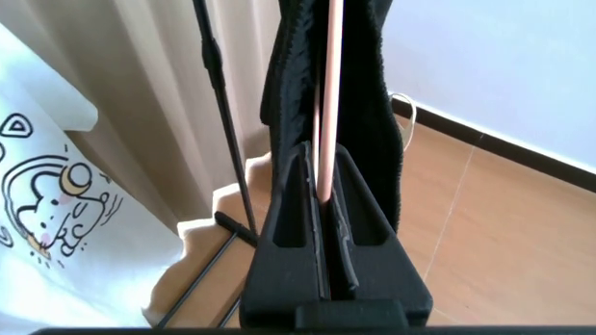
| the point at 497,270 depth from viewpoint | 115 centimetres. |
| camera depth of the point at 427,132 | 160 centimetres. |
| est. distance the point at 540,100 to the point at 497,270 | 67 centimetres. |
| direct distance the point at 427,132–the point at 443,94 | 22 centimetres. |
